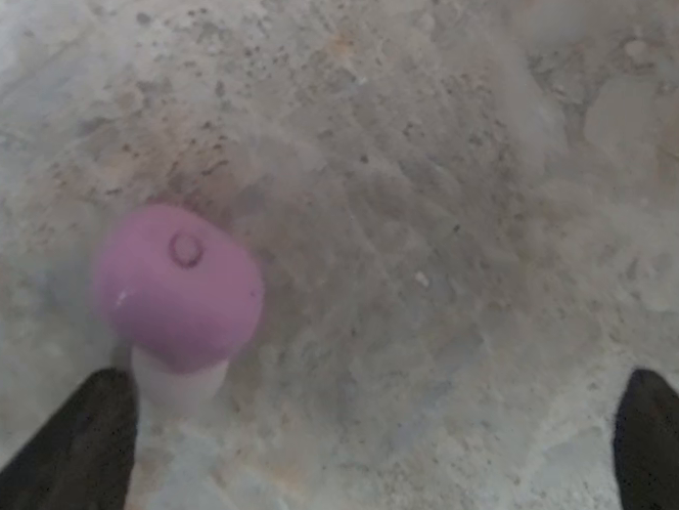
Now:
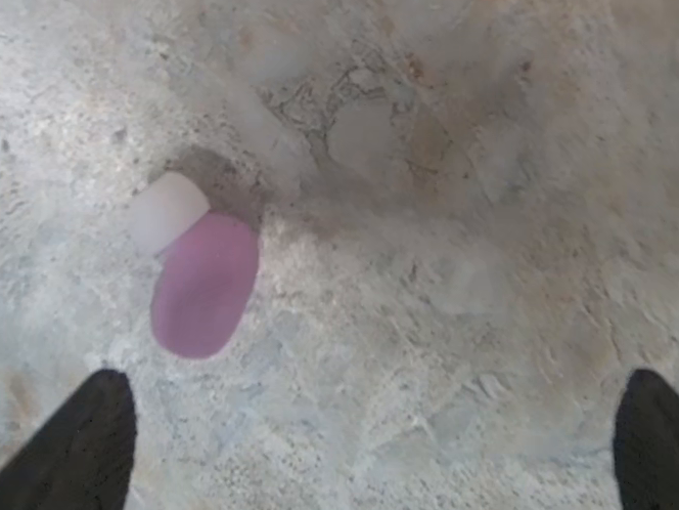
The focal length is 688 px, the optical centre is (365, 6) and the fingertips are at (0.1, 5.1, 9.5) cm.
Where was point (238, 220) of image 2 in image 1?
[470, 200]
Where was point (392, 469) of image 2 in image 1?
[558, 471]
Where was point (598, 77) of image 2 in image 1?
out of view
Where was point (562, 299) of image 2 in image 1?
out of view
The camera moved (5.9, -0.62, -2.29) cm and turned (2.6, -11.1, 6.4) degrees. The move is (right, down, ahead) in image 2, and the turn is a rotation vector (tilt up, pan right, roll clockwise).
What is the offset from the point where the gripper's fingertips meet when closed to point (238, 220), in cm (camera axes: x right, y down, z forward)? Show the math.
Same point in image 1: (470, 200)
Lens distortion: small
With the camera's turn undone = (470, 200) rotated by (-2.6, 11.1, -6.4) degrees = (640, 224)
Disparity in x = 640 − 238 = 402 px
Pixels from centre = 640 − 365 = 275 px
Depth = (focal length × move right − pixels from centre × move ahead) / disparity = (688 × 5.9 − 275 × (-2.29)) / 402 = (4059.2 − (-629.75)) / 402 = 4688.95 / 402 = 11.7 cm
Right of the camera ≈ -2.1 cm
Down from the camera ≈ 3.4 cm
Offset = (right, down, depth) − fingertips = (-2.1, 3.4, 11.7) − (0.1, 5.1, 9.5) = (-2.2, -1.7, 2.2) cm
Between the fingers? no
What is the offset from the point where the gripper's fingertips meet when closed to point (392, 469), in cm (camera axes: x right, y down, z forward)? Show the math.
Same point in image 1: (558, 471)
Lens distortion: small
With the camera's turn undone = (558, 471) rotated by (-2.6, 11.1, -6.4) degrees = (783, 527)
Disparity in x = 783 − 392 = 391 px
Pixels from centre = 783 − 365 = 418 px
Depth = (focal length × move right − pixels from centre × move ahead) / disparity = (688 × 5.9 − 418 × (-2.29)) / 391 = (4059.2 − (-957.22)) / 391 = 5016.42 / 391 = 12.8 cm
Right of the camera ≈ 0.5 cm
Down from the camera ≈ 8.0 cm
Offset = (right, down, depth) − fingertips = (0.5, 8.0, 12.8) − (0.1, 5.1, 9.5) = (0.4, 2.9, 3.3) cm
Between the fingers? no
